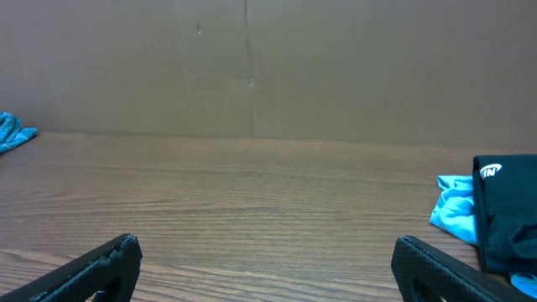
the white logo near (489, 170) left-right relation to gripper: Right
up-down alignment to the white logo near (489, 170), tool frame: Down: 9.9 centimeters
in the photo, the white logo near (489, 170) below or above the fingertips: Above
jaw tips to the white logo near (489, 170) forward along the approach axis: 23.9 centimeters
